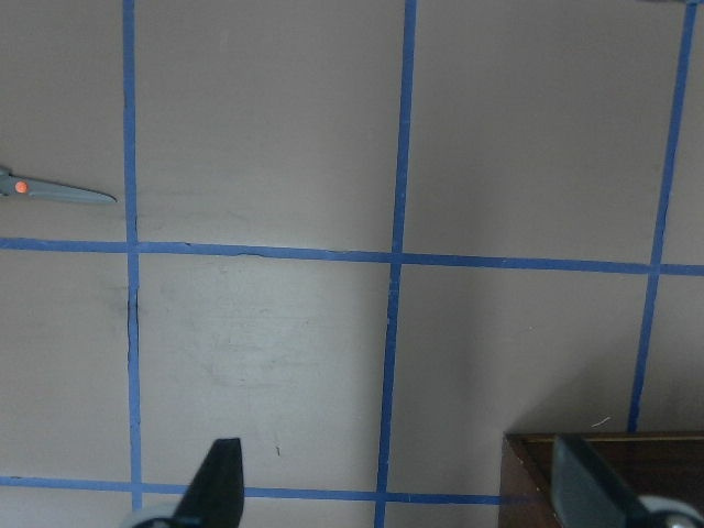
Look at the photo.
You point straight at the scissors after moving 300 millimeters left and 96 millimeters up.
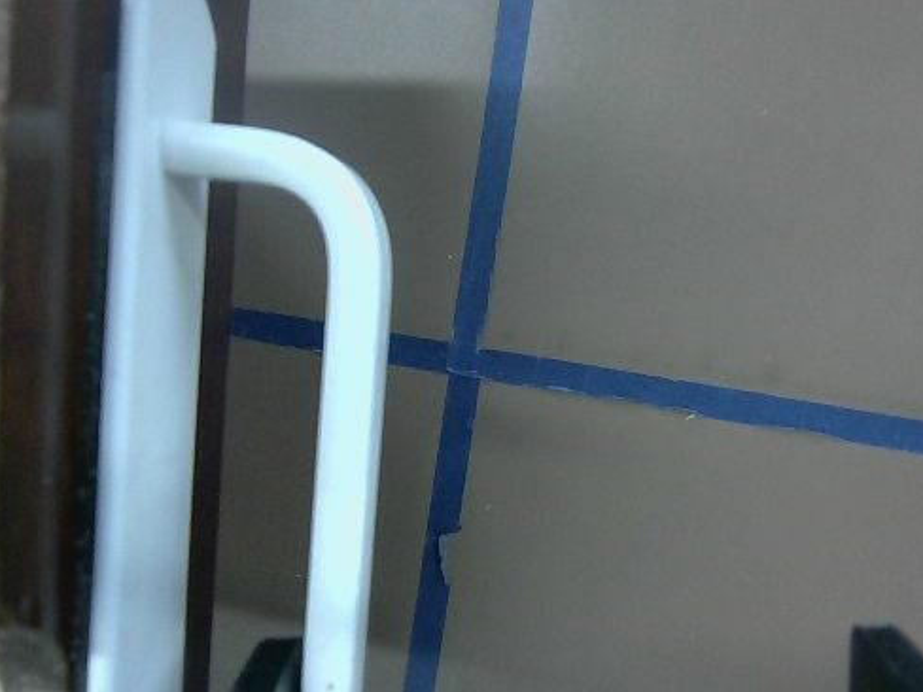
You point straight at the white bar handle at pixel [169, 144] after moving 62 millimeters left and 89 millimeters up.
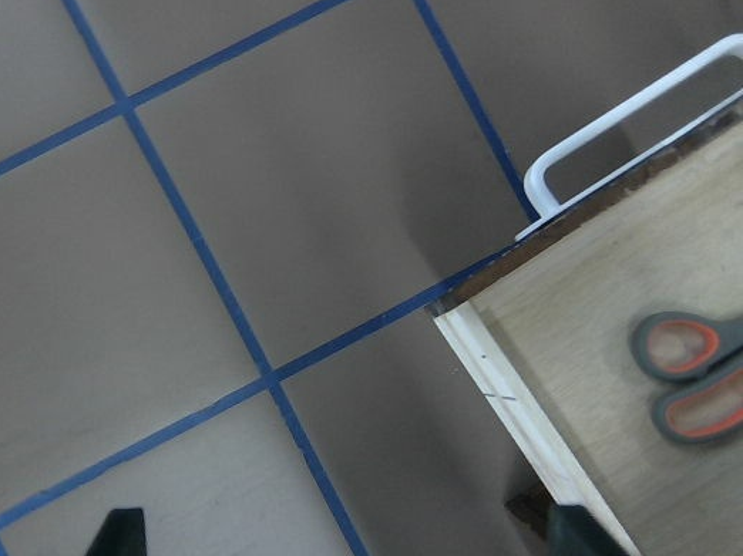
You point straight at the white bar handle after moving 127 millimeters right and 86 millimeters up.
